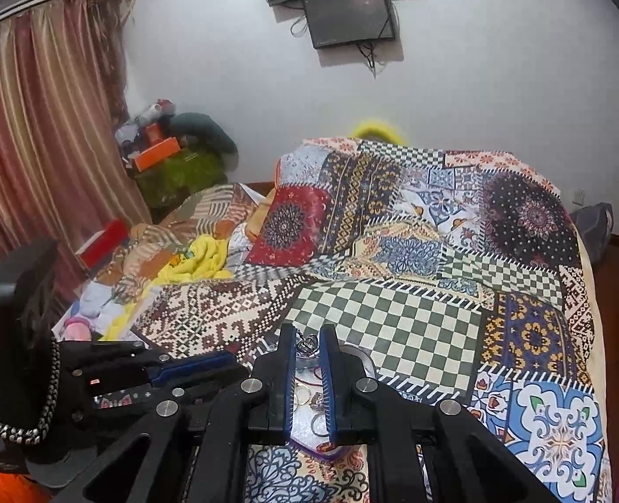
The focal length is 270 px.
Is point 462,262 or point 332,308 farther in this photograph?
point 462,262

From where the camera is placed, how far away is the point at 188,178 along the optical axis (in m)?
1.47

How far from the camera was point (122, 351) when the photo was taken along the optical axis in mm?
139

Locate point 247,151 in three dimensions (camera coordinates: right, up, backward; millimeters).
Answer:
(-393, 642, -1629)

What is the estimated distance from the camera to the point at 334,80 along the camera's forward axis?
115.7cm

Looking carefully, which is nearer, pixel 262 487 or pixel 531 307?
pixel 262 487

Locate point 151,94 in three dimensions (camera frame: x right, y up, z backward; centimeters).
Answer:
(-118.7, 121.5, -154.8)

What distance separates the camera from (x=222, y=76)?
1327mm

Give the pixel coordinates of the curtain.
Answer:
(26,151)

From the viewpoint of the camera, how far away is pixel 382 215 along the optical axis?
1.682ft

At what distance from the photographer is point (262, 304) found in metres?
0.32

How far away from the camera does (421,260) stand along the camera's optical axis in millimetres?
375

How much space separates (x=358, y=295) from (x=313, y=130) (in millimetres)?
1309

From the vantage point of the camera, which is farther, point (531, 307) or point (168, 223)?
point (168, 223)

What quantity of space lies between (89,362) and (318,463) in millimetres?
183

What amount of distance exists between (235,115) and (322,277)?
1506 millimetres

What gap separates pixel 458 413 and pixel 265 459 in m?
0.18

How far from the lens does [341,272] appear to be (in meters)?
0.37
